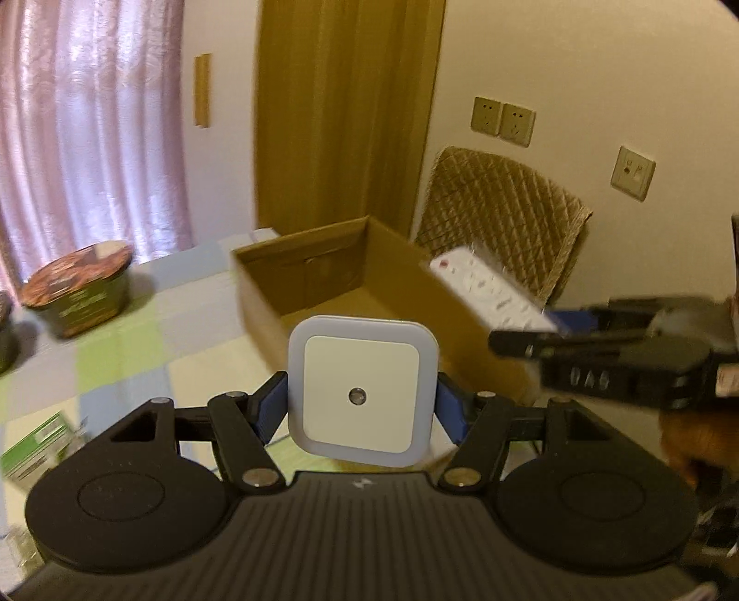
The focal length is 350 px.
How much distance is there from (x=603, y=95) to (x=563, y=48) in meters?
0.138

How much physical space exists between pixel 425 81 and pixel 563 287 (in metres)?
0.636

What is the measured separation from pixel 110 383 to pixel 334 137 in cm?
65.5

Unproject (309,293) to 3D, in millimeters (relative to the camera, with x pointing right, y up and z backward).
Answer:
(-79, 2, -512)

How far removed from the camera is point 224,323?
483mm

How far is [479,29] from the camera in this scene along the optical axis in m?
0.632

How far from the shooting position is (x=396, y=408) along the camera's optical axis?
0.415 feet

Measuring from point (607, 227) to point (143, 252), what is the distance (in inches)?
66.83

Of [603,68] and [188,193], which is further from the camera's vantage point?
[188,193]

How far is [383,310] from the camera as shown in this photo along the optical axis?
539mm

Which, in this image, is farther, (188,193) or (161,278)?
(188,193)

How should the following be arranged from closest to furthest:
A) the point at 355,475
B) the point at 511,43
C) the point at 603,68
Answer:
the point at 355,475 → the point at 603,68 → the point at 511,43

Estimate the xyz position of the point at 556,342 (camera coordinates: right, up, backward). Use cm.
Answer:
(10.1, -2.5, -15.8)

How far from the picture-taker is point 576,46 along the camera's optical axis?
0.478 metres

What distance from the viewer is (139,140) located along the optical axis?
1063 millimetres

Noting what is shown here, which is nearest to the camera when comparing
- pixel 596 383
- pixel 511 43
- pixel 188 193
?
pixel 596 383

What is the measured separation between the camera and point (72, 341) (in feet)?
1.291

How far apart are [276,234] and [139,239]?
1007mm

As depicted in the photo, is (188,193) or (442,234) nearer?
(442,234)

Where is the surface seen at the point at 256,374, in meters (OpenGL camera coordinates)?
(-0.134, -0.101, -0.416)

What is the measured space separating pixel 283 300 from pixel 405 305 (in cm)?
17.8

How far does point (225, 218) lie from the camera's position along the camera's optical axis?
0.905 m

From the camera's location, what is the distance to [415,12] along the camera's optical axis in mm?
632
